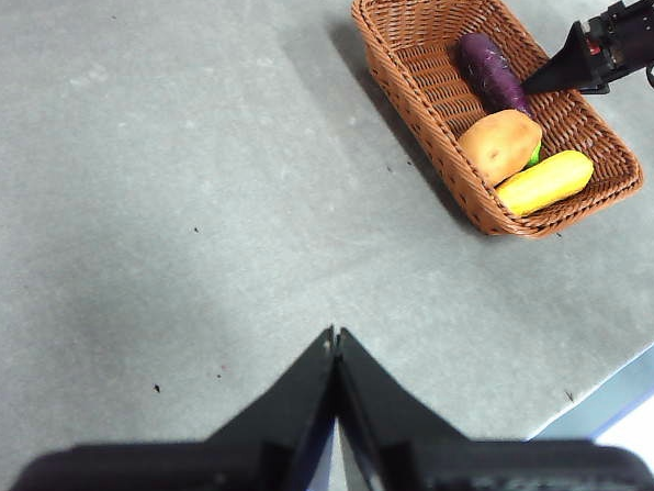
### Can you tell how far the speckled grey table located at column 173, row 199 is from the camera? Roughly is fine.
It's about 40 cm away.

### In this picture, how far from the camera is point column 55, row 459? Roughly is fine.
Roughly 6 cm from the viewpoint.

### Q: distance between the speckled grey table located at column 173, row 199 and point column 459, row 322? Roughly is fine.
I'd say 25 cm.

### Give me the range from the camera to point column 459, row 322. Roughly is fine.
41 cm.

### Depth of point column 206, row 121 from the viewer? Roughly is fine.
It's 44 cm away.

### Compared with point column 466, row 415, is point column 557, row 265 closer to the camera? Return a boolean.
False

### Looking at this photo, would you say point column 585, row 14 is nearer to the camera than point column 156, row 245? Return a boolean.
False

